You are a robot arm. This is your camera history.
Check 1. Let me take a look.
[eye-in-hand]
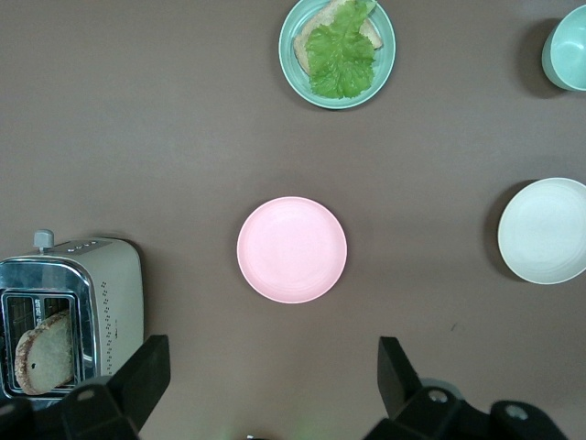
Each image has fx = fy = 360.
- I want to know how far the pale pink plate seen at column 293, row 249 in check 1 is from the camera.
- Depth: 0.656 meters.
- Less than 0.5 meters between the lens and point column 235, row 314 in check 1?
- No
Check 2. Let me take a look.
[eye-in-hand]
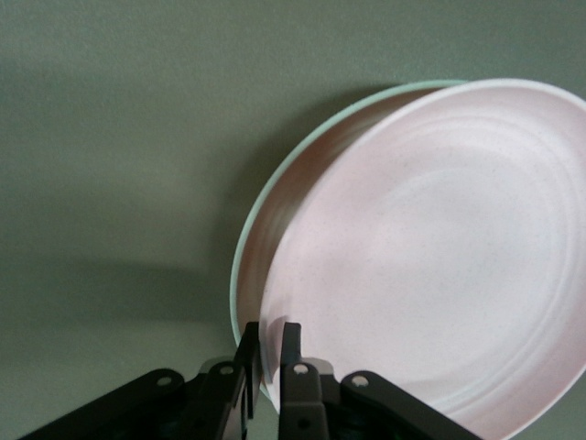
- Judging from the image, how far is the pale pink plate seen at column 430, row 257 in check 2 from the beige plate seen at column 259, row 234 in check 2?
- About 0.090 meters.
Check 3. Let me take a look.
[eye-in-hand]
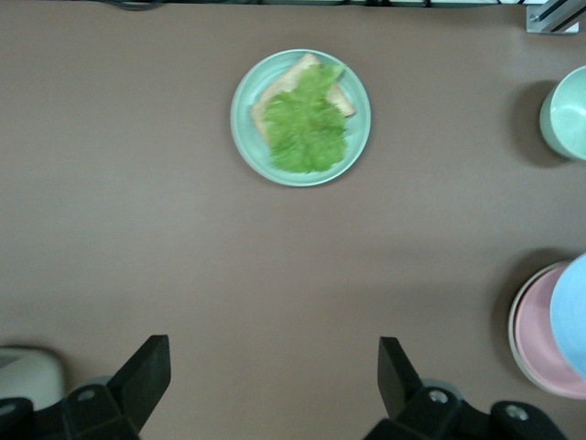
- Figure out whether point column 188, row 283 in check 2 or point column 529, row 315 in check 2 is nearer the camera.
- It looks like point column 188, row 283 in check 2 is nearer.
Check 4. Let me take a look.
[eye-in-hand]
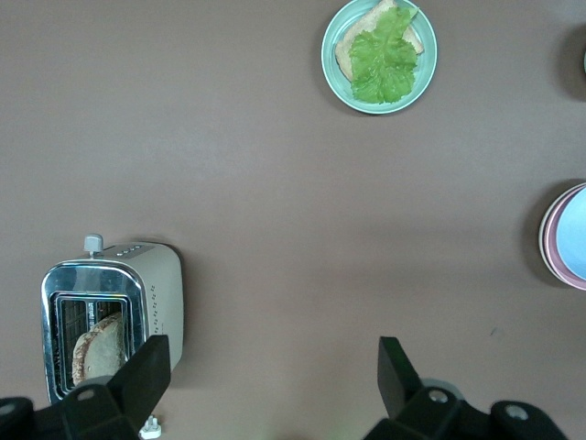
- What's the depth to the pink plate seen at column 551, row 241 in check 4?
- Close to 0.623 meters.
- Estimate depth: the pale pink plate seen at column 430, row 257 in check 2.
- Around 0.185 meters.
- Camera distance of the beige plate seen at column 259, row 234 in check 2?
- That's 0.171 meters.
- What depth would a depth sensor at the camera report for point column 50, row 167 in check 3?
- It's 0.524 meters away.
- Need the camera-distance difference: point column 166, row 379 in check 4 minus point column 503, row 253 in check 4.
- I'd say -0.517 meters.
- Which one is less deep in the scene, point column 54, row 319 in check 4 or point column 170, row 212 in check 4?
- Point column 54, row 319 in check 4 is nearer the lens.
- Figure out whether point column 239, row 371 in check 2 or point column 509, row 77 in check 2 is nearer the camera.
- Should be point column 239, row 371 in check 2.
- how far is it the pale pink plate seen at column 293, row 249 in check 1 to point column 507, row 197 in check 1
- approx 0.411 meters
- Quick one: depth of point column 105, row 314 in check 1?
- About 0.530 meters.
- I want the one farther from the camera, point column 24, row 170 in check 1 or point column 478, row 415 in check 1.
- I think point column 24, row 170 in check 1.
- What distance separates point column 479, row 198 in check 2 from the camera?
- That's 0.177 meters.
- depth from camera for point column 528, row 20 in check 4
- 0.623 meters, roughly.
